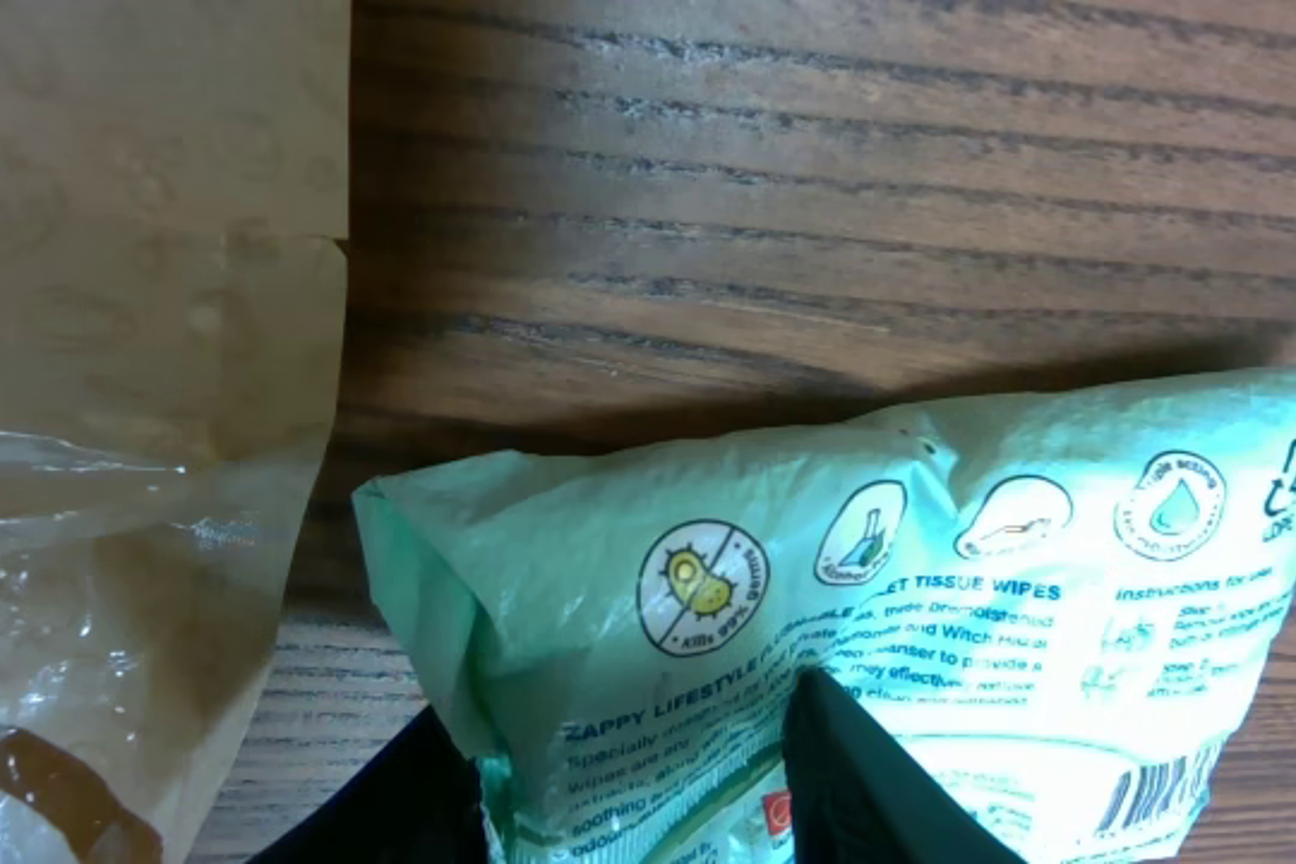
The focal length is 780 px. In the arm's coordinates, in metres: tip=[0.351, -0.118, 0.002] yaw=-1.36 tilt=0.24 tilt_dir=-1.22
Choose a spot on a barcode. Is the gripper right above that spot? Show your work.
Barcode: at (1158, 788)
Going straight down, the gripper lands at: (637, 709)
Gap right in the picture ≈ 0.070 m
Gap up in the picture ≈ -0.017 m
Picture right, in the arm's axes = (cos(yaw), sin(yaw)) = (cos(-1.36), sin(-1.36)) = (0.209, -0.978)
Picture up, in the arm's axes = (-sin(yaw), cos(yaw)) = (0.978, 0.209)
Move = gap right × picture right + gap up × picture up = 0.070 × (0.209, -0.978) + (-0.017) × (0.978, 0.209) = (-0.002, -0.072) m
Target = tip + move = (0.351, -0.118) + (-0.002, -0.072) = (0.349, -0.190) m
Length of the move = √((-0.002)² + (-0.072)²) = 0.072 m
Lined up (within 0.02 m)? 0.072 ≥ 0.02, so no
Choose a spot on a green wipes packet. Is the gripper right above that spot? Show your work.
Green wipes packet: at (1018, 555)
Going straight down, the gripper lands at: (637, 709)
Gap right in the picture ≈ 0.040 m
Gap up in the picture ≈ 0.023 m
Picture right, in the arm's axes = (cos(yaw), sin(yaw)) = (cos(-1.36), sin(-1.36)) = (0.209, -0.978)
Picture up, in the arm's axes = (-sin(yaw), cos(yaw)) = (0.978, 0.209)
Move = gap right × picture right + gap up × picture up = 0.040 × (0.209, -0.978) + 0.023 × (0.978, 0.209) = (0.031, -0.034) m
Target = tip + move = (0.351, -0.118) + (0.031, -0.034) = (0.382, -0.152) m
Length of the move = √(0.031² + (-0.034)²) = 0.046 m
Lined up (within 0.02 m)? 0.046 ≥ 0.02, so no
